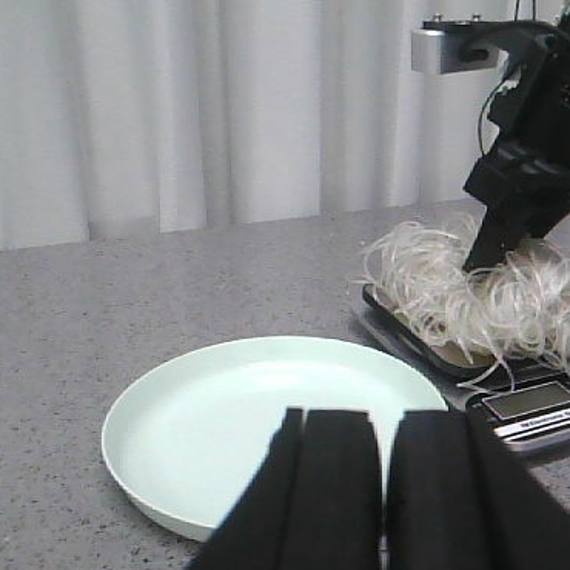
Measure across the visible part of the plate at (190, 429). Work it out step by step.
Physical size: about 18.0 cm
Edges: (112, 475), (415, 369)
Size in the image = sqrt((415 - 112)^2 + (475 - 369)^2) = 321 px
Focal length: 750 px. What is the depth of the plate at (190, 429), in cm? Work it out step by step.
Depth = focal length * physical size / size in the image = 750 * 18.0 / 321 = 42.1 cm
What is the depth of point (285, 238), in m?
0.753
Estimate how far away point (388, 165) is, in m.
0.849
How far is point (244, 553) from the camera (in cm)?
7.7
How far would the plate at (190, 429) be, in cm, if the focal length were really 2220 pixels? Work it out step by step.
Depth = focal length * physical size / size in the image = 2220 * 18.0 / 321 = 124.5 cm
